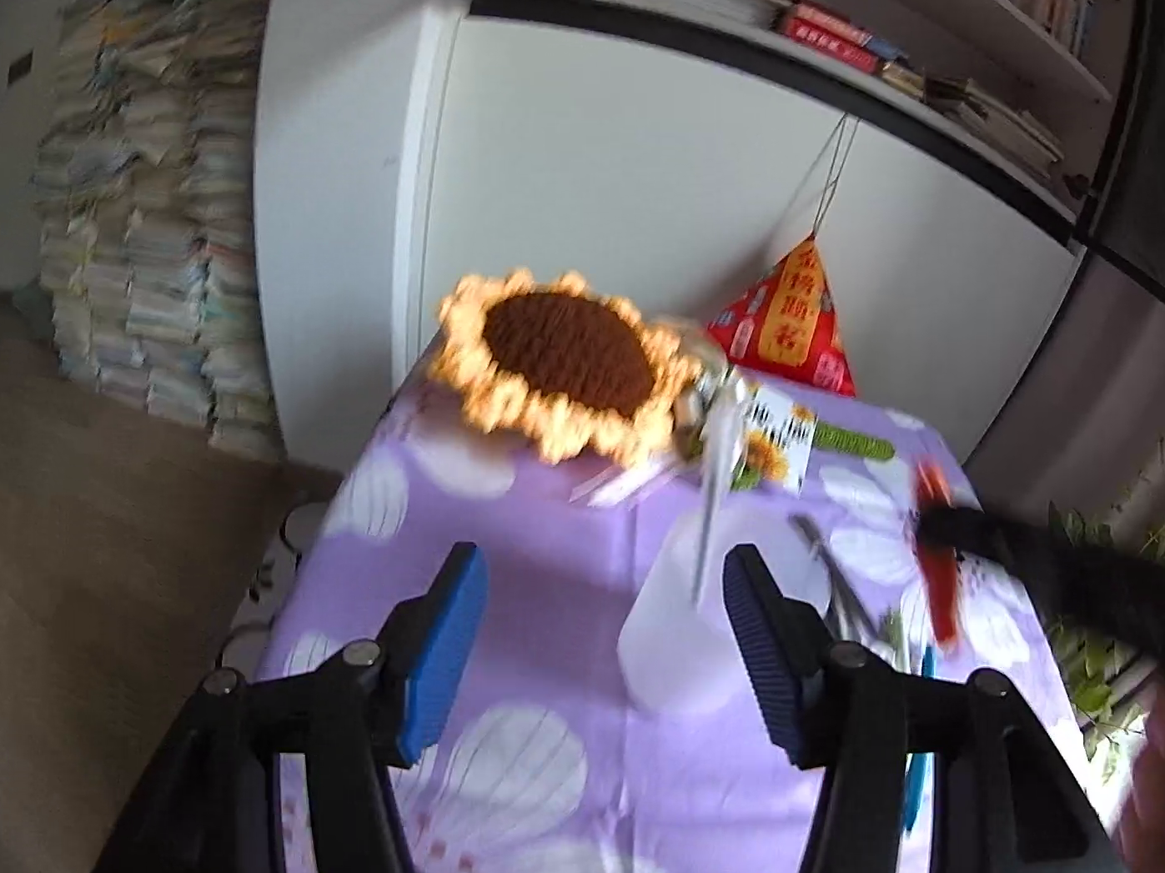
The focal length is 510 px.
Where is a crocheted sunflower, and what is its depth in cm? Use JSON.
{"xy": [556, 363], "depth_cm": 34.2}
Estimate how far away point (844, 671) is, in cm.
7.1
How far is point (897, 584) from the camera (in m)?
0.341
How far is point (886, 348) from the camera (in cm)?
73.3
